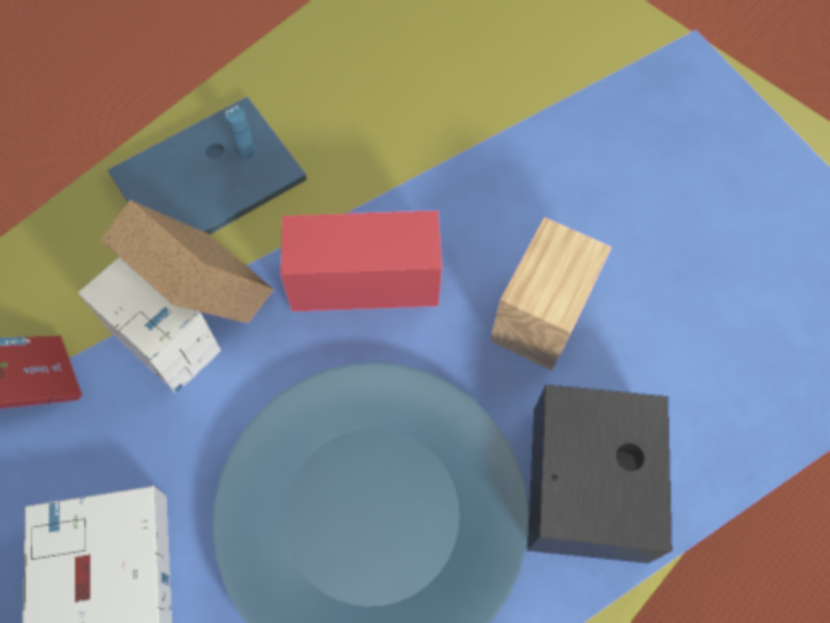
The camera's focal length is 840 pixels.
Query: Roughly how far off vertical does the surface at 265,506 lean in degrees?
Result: 69
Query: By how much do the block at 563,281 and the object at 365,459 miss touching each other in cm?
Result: 4.8
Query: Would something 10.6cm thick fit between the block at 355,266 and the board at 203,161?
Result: No.
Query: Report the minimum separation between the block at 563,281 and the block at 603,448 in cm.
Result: 3.0
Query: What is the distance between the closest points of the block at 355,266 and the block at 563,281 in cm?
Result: 4.5
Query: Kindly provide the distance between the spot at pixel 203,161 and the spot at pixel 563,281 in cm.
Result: 30.1
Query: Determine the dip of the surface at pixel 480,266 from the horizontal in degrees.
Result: 0
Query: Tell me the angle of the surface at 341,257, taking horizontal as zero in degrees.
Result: 0
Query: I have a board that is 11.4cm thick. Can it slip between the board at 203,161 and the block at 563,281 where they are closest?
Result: Yes.
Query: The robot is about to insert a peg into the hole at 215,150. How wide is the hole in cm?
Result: 1.4
